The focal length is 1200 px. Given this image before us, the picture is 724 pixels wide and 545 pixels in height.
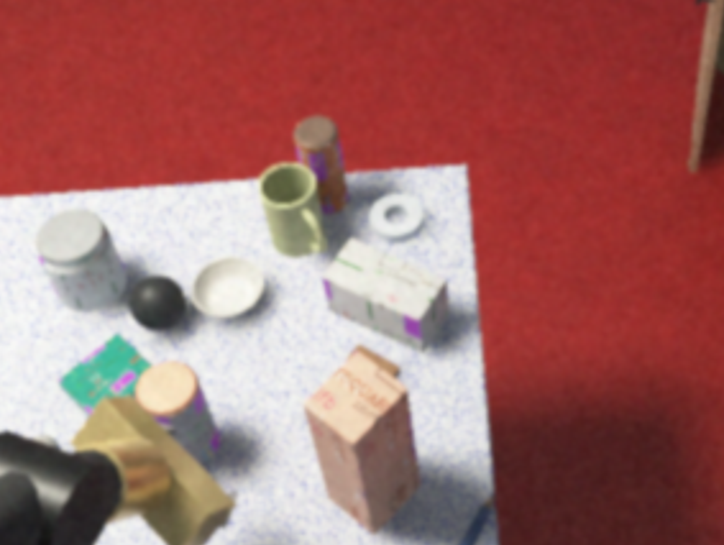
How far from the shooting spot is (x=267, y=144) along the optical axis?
2548 millimetres

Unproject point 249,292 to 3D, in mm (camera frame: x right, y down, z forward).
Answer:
(-135, 24, 1469)

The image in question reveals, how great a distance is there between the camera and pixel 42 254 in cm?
140.9

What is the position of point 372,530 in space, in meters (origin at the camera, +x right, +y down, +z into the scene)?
(0.012, 0.265, 1.261)

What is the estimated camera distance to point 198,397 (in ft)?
4.144

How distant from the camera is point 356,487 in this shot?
1196 millimetres

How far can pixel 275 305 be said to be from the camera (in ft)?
4.788

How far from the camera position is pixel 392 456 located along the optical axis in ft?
3.933

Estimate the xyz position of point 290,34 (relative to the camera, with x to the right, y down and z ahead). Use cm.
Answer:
(-16.5, -55.0, 274.8)

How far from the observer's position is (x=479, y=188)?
2.418m

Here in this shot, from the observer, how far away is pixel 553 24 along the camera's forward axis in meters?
2.684

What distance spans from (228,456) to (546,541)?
2.613ft

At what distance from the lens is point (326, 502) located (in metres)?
1.301
